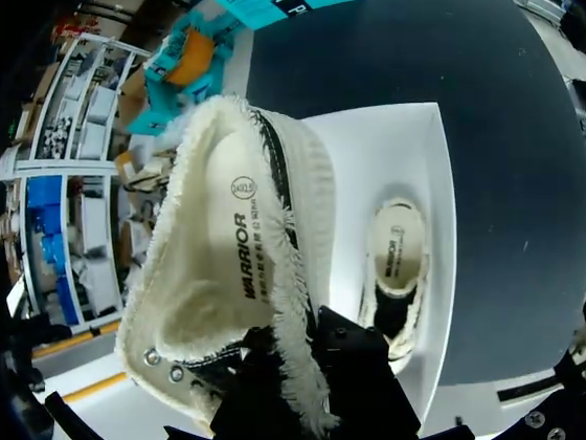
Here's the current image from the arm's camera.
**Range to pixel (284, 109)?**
about 14.4 in

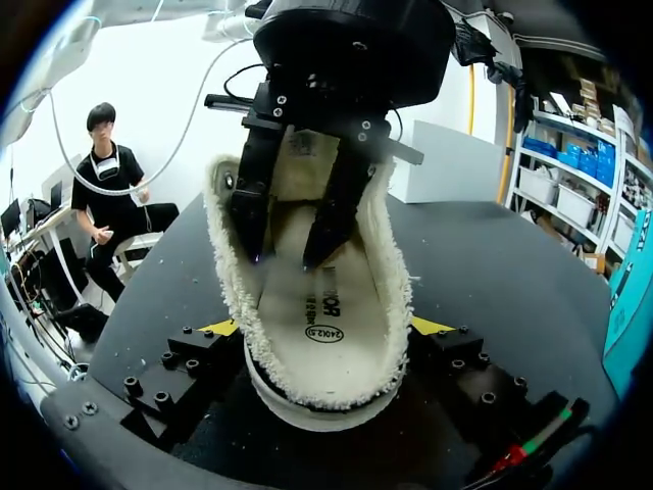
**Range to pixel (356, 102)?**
about 3.6 in

